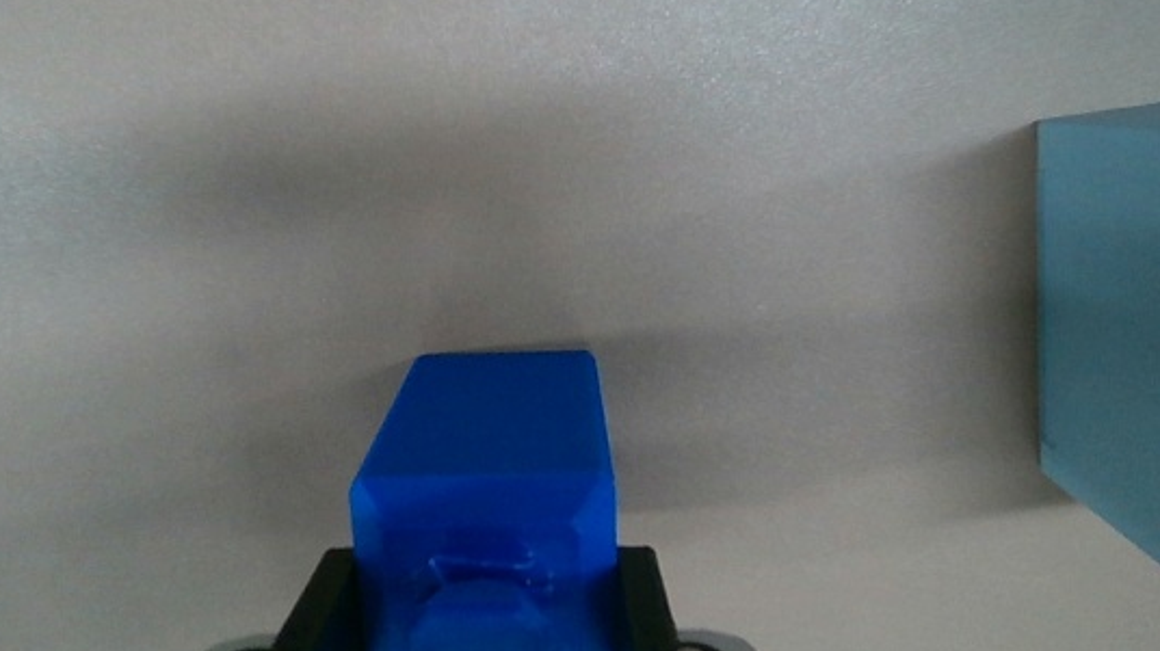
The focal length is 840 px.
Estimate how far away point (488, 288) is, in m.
0.201
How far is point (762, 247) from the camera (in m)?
0.199
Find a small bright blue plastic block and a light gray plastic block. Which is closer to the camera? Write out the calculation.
Small bright blue plastic block: pixel (485, 507), depth ≈ 13.5 cm
Light gray plastic block: pixel (1141, 336), depth ≈ 16.0 cm
Compare the depths: 13.5 < 16.0
Closer to the camera: small bright blue plastic block
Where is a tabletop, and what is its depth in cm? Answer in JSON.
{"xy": [539, 24], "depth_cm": 18.9}
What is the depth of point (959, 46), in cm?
18.9
